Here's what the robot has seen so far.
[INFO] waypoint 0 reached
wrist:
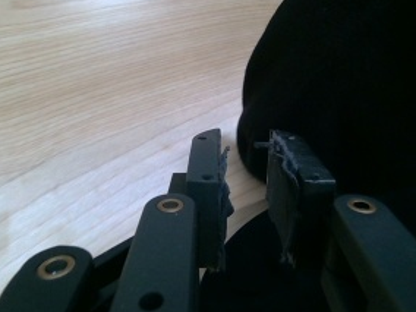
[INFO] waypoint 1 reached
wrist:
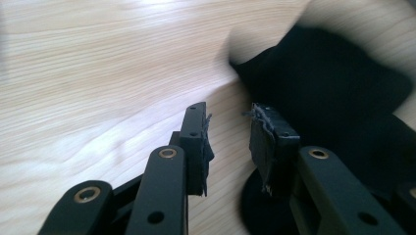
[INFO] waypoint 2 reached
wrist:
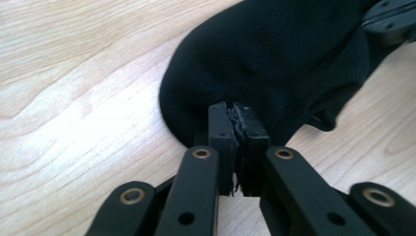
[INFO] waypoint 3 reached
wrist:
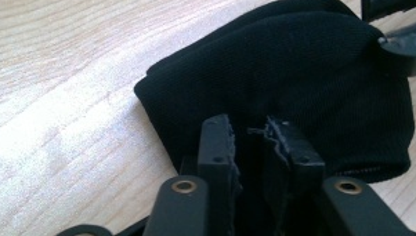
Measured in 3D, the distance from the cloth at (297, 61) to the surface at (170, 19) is 6 centimeters.
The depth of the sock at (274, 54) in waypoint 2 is 11 centimeters.
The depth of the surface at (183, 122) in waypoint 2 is 10 centimeters.
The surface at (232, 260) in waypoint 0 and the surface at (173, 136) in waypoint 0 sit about 7 centimeters from each other.
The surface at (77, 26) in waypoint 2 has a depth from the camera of 11 centimeters.
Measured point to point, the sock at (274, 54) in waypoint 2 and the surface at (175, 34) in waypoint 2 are 6 centimeters apart.
